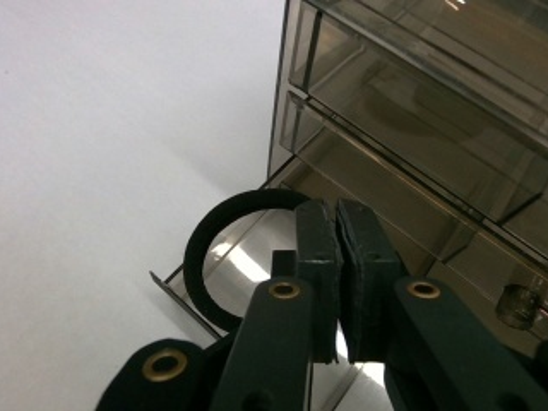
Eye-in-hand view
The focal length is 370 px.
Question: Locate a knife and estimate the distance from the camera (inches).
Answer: I don't see the knife anywhere in the frame.

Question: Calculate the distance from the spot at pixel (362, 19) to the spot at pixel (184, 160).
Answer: The spot at pixel (362, 19) and the spot at pixel (184, 160) are 5 inches apart.

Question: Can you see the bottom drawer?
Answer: yes

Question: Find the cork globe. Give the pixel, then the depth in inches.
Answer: I don't see a cork globe.

